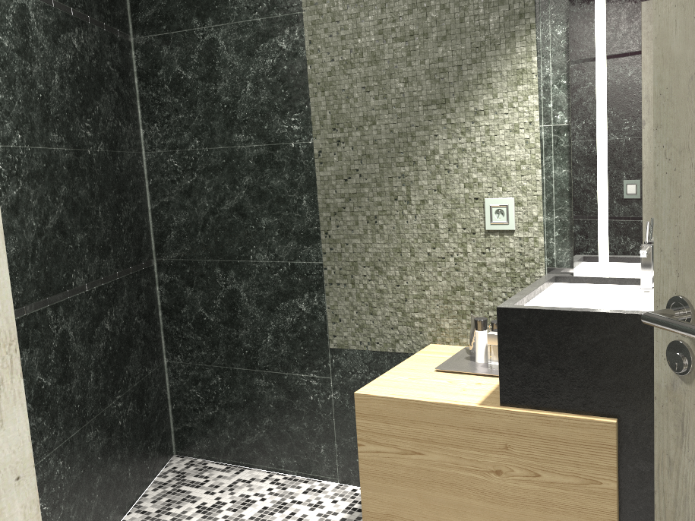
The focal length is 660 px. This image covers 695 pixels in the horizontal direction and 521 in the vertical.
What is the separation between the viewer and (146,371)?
11.4 ft

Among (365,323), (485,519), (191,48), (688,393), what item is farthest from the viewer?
(191,48)

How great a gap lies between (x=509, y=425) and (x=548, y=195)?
0.94m

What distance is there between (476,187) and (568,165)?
39 cm

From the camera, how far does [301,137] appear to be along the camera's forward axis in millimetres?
3060

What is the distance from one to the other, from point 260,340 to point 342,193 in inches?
34.8

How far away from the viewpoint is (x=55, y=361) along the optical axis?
266 centimetres

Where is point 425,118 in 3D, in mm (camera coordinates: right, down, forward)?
(324, -586, 2722)

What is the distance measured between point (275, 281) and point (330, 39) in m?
1.15

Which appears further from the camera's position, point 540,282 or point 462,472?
point 540,282

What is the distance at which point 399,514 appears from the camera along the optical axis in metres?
2.31

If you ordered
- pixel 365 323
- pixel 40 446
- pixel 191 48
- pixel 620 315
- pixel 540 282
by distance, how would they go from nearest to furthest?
pixel 620 315 → pixel 540 282 → pixel 40 446 → pixel 365 323 → pixel 191 48

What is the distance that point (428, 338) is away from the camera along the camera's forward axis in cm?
287

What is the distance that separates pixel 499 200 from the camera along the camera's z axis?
8.51 ft

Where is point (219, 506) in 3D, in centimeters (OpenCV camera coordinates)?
(-58, 112, 316)

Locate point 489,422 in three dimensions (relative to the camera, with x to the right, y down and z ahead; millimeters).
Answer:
(450, 517, 2078)

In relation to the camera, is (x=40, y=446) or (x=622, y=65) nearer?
(x=622, y=65)

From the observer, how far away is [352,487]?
3.20 metres

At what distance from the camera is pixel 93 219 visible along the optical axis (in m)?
3.01

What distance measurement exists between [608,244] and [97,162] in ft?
7.19

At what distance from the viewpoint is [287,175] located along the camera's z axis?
3.13m

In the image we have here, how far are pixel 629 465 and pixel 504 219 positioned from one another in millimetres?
1073

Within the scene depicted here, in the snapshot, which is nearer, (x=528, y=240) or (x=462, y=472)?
(x=462, y=472)
